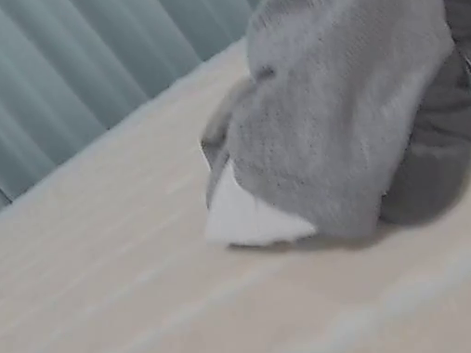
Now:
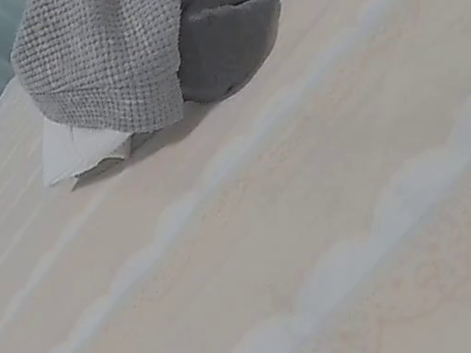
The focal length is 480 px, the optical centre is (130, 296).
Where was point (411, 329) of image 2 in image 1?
out of view
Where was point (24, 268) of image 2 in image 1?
[159, 307]
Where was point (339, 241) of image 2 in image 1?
out of view
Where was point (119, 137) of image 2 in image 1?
[307, 228]
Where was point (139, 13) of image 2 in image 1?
[369, 131]
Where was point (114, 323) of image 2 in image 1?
out of view
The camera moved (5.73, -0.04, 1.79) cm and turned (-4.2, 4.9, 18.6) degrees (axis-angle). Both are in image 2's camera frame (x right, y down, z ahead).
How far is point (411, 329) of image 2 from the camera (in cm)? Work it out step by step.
Same point in image 1: out of view, so can't triangulate
Depth ~ 9.5 cm
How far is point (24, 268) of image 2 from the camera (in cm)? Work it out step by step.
Same point in image 1: (159, 307)
Lens distortion: small
With the camera's turn undone = (159, 307) rotated by (4.2, -4.9, -18.6) degrees = (115, 269)
Shift in x = 115 - 24 = 91 px
Pixels from centre = 115 - 130 = -15 px
Depth = (focal length * move right - pixels from centre * move ahead) / shift = (480 * 5.73 - (-15) * 1.79) / 91 = (2750.4 - (-26.85)) / 91 = 2777.25 / 91 = 30.5 cm
